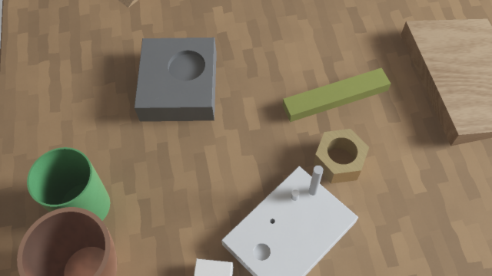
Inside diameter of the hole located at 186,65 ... 33 mm
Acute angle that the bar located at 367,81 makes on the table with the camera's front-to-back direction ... 73°
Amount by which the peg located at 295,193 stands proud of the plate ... 9 mm
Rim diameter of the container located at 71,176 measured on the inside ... 44 mm
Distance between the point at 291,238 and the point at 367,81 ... 162 mm
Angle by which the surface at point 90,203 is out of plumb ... 2°
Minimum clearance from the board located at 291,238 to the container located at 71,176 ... 97 mm
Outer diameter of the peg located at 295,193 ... 6 mm
